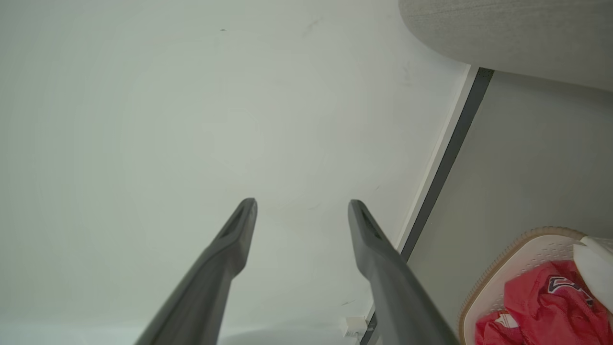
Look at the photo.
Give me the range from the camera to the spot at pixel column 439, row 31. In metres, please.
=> 0.269 m.
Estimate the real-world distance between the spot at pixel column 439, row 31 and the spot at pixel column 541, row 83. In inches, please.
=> I'd say 12.7 in.
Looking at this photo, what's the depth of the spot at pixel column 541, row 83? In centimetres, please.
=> The camera is 41.3 cm from the spot at pixel column 541, row 83.
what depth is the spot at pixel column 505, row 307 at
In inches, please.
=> About 13.7 in.
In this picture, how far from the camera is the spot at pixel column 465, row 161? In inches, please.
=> Somewhere near 23.3 in.
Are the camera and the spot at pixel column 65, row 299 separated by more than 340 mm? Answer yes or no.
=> yes
